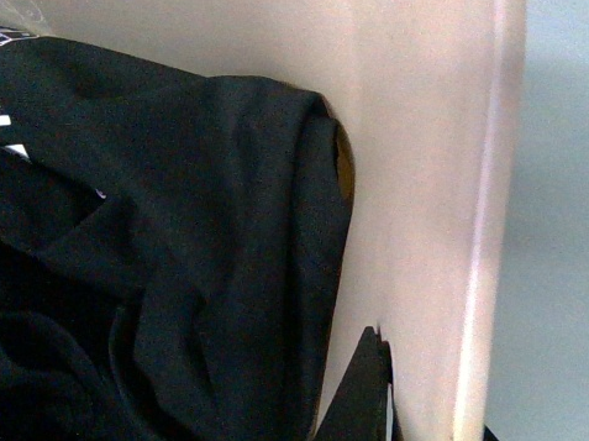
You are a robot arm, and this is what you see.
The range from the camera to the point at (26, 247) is 9 in.
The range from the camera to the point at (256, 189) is 7 in.
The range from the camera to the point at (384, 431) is 3 in.
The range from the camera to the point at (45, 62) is 8 in.
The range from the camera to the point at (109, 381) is 8 in.
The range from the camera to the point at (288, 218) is 7 in.
